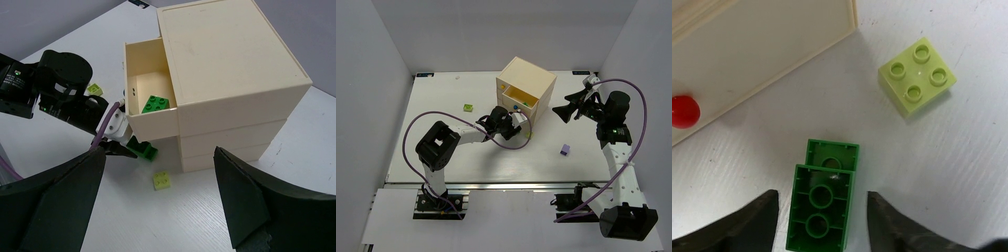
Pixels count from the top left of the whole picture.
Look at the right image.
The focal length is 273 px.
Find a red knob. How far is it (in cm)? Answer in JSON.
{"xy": [681, 111], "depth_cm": 14.7}
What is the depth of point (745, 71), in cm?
15.8
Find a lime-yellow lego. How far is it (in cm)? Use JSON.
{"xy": [917, 75], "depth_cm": 15.1}
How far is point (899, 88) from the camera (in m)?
0.153
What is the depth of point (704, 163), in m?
0.192
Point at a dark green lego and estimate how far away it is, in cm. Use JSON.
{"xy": [821, 209], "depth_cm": 15.0}
